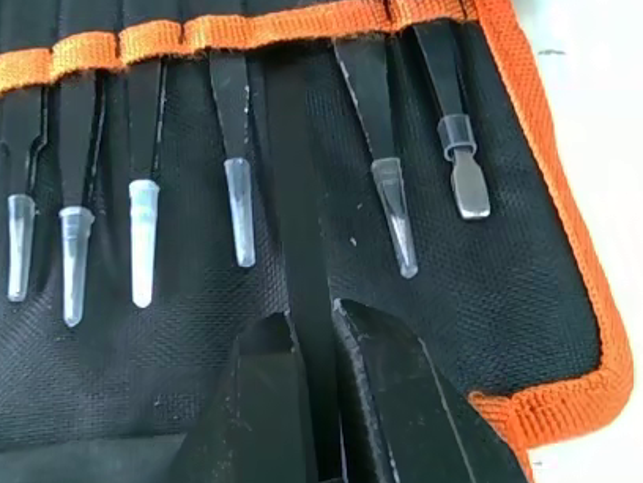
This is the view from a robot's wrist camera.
Query: Please tell me the depth of the surface at (x=598, y=482) as seen from the camera. Roughly is fine. Answer in a sentence.
Result: From where the picture was taken, the surface at (x=598, y=482) is about 11 centimeters away.
Query: From the camera, how far is the surface at (x=87, y=52)? Roughly is fine. Answer in a sentence.
Result: Looking through the camera, the surface at (x=87, y=52) is about 14 centimeters away.
Query: Is the distance from the camera to the surface at (x=533, y=297) smaller than the distance from the camera to the surface at (x=566, y=87)?
Result: yep
Query: Which is nearer to the camera, would you say: the surface at (x=598, y=449) or the surface at (x=345, y=122)? Answer in a sentence.
Result: Of the surface at (x=345, y=122) and the surface at (x=598, y=449), the one nearer the lens is the surface at (x=598, y=449).
Query: Depth estimate for the surface at (x=139, y=431), please. Roughly is fine. Answer in a sentence.
Result: From the lens, the surface at (x=139, y=431) is about 11 centimeters away.
Query: Between the surface at (x=345, y=122) and the surface at (x=87, y=52), how far is it? Roughly is fine. Answer in a sentence.
Result: The distance separating the surface at (x=87, y=52) and the surface at (x=345, y=122) is roughly 6 centimeters.
Query: So how far is the surface at (x=533, y=297) from the surface at (x=598, y=449)? Roughly is fine. Answer in a sentence.
Result: Taking depth into account, the surface at (x=533, y=297) and the surface at (x=598, y=449) are 3 centimeters apart.
